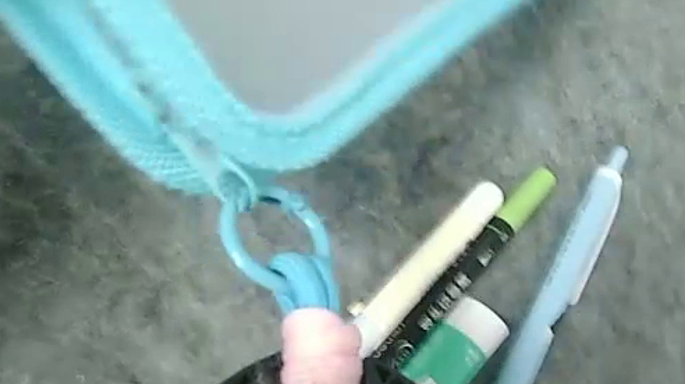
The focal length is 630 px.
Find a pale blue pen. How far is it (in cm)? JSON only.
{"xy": [563, 287], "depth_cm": 22.2}
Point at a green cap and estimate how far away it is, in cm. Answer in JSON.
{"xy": [531, 192], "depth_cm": 22.1}
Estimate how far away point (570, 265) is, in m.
0.224
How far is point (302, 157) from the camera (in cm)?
12.9
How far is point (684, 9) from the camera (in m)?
0.244
